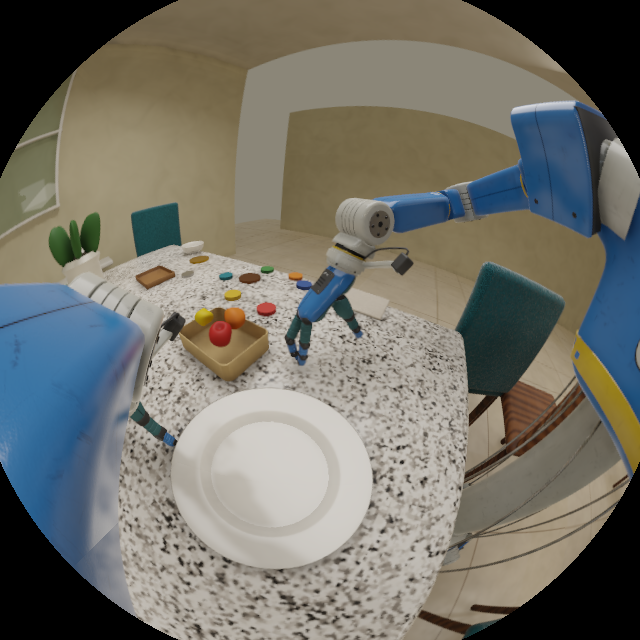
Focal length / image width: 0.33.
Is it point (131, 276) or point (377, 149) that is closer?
point (131, 276)

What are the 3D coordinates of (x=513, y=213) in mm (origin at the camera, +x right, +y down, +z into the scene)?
(3848, -2118, 2536)

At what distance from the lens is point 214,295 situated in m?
0.567

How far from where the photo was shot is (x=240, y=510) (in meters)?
0.162

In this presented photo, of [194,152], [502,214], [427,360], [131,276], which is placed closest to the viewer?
[427,360]

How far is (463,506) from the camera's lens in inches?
12.77

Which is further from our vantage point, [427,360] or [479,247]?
[479,247]

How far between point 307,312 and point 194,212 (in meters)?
2.979

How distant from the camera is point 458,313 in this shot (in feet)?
7.540

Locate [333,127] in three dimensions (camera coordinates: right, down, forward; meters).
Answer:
(0.308, -4.390, 3.387)

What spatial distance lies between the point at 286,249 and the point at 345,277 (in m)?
3.631

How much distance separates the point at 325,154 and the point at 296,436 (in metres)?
5.364

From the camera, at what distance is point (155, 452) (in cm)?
19.4

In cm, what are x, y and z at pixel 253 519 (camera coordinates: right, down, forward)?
(-7.6, 22.8, 15.5)

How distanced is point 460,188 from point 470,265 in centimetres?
438.8

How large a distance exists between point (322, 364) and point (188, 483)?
0.302 metres

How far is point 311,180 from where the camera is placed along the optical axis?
4.328 metres

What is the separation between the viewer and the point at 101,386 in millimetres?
24

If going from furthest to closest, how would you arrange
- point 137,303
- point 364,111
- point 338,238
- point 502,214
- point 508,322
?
point 364,111
point 502,214
point 508,322
point 338,238
point 137,303

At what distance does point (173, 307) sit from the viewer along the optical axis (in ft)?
1.625

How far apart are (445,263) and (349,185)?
2702mm

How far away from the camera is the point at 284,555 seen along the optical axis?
4.61 inches

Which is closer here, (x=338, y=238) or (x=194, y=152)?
(x=338, y=238)
